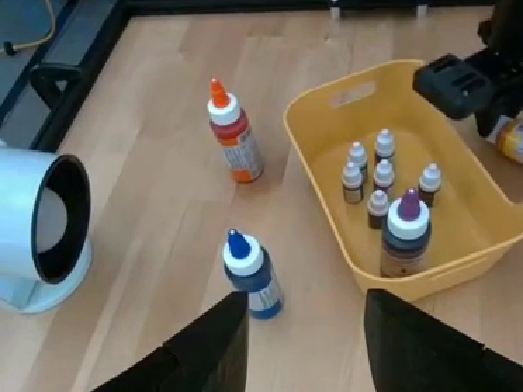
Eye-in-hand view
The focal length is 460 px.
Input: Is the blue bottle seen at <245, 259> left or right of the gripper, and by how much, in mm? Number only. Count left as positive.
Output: +28
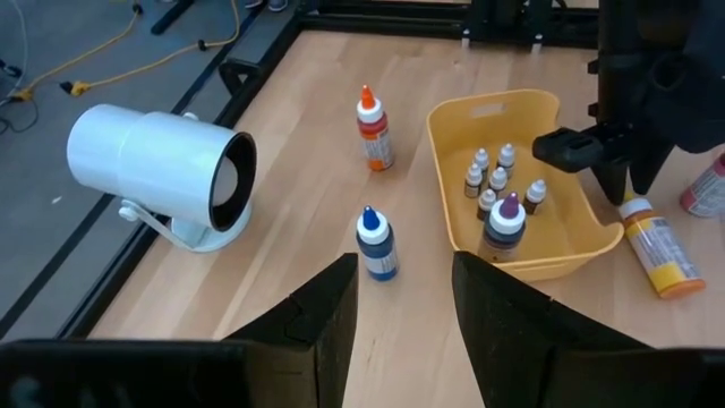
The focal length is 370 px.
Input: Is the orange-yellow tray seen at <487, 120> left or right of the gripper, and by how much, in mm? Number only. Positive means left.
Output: -127
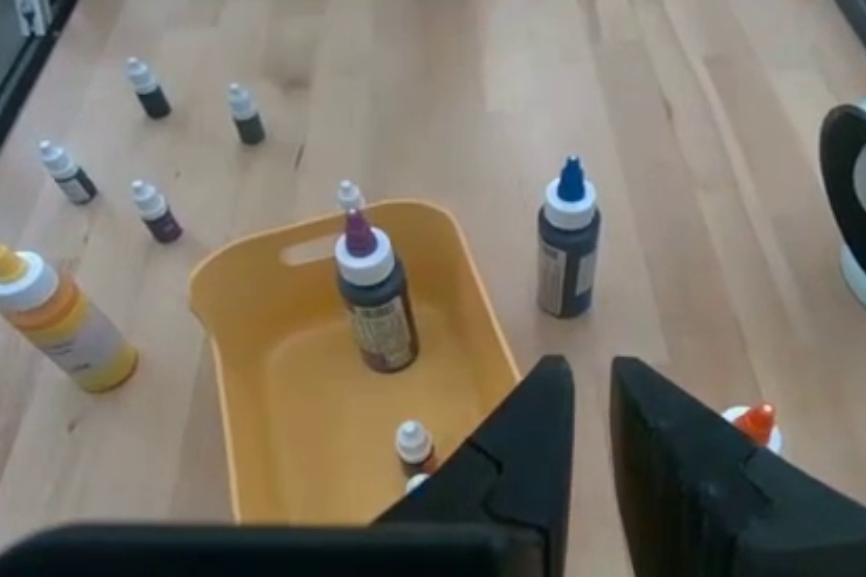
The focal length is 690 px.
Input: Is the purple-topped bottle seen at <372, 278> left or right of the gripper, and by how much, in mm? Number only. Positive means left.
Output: +84
